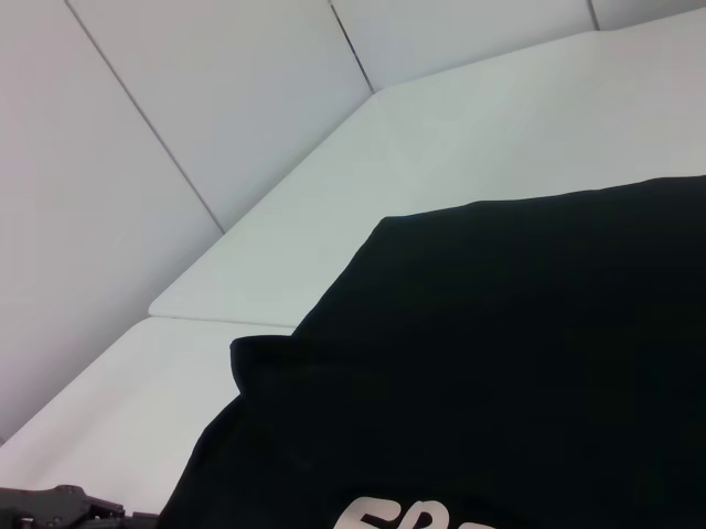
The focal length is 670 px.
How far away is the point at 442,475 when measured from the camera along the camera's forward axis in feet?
1.329

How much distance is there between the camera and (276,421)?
0.521 m

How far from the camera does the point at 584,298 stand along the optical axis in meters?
0.481

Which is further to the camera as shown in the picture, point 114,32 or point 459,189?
point 114,32

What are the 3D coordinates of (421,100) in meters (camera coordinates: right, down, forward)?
(0.096, -0.255, 1.027)

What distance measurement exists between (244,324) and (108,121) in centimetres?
35.9

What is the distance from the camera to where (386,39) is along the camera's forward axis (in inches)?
42.69

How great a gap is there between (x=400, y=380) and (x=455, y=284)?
112 millimetres

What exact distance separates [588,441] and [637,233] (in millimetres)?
200

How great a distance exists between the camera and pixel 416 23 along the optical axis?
40.88 inches

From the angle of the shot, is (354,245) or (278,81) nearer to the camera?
(354,245)

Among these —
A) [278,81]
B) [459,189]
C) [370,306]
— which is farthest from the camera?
[278,81]

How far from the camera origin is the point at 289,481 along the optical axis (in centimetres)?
46.4

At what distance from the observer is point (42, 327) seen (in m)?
0.833

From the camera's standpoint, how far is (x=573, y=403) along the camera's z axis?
40.7cm

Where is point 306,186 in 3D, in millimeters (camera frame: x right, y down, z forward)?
(-77, -116, 965)

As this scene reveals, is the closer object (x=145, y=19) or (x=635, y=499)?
(x=635, y=499)

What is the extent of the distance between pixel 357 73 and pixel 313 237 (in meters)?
0.456

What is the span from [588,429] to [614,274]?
142 mm

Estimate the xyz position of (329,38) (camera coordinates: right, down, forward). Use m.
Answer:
(-0.050, -0.376, 1.102)

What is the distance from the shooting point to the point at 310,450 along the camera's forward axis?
0.479 meters

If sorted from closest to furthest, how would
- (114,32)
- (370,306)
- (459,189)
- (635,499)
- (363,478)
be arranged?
(635,499) → (363,478) → (370,306) → (459,189) → (114,32)

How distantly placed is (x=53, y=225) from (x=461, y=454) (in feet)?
2.069
